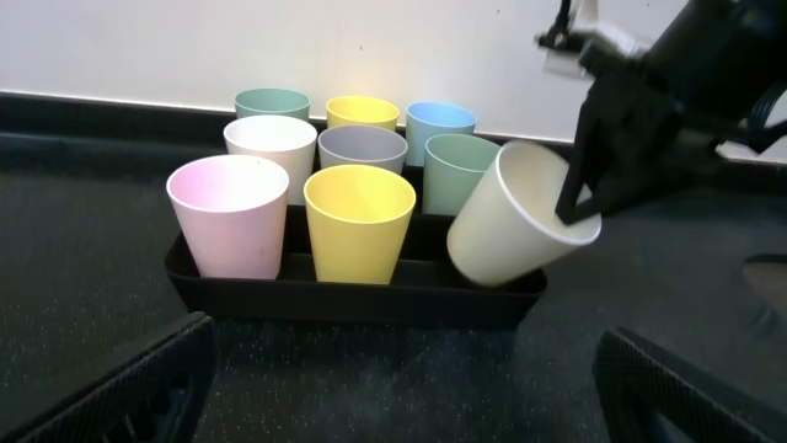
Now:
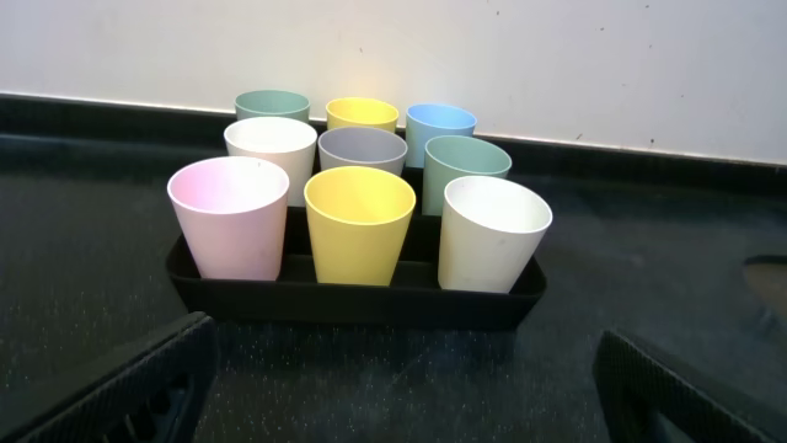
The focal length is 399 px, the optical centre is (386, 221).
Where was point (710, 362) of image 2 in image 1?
[711, 361]
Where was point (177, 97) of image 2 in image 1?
[177, 96]
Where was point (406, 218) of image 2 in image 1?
[406, 216]
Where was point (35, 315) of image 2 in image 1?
[33, 314]
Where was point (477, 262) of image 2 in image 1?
[478, 261]
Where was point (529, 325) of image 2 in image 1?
[530, 324]
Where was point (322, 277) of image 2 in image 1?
[322, 276]
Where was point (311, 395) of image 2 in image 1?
[311, 394]
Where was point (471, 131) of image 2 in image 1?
[471, 129]
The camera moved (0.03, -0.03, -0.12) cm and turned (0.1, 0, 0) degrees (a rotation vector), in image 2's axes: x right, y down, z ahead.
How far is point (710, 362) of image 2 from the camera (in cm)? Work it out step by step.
Same point in image 1: (711, 361)
Lens distortion: small
Without the rotation = (711, 361) rotated by (-0.1, 0, 0) degrees = (711, 362)
Parallax in x = 711 - 710 = 1 px, too small to triangulate
Estimated depth ≈ 30.6 cm
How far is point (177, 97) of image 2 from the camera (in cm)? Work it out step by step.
Same point in image 1: (177, 96)
Lens distortion: small
Without the rotation = (177, 96) rotated by (-0.1, 0, 0) degrees = (177, 97)
Parallax in x = 177 - 177 = 0 px, too small to triangulate
Estimated depth ≈ 47.5 cm
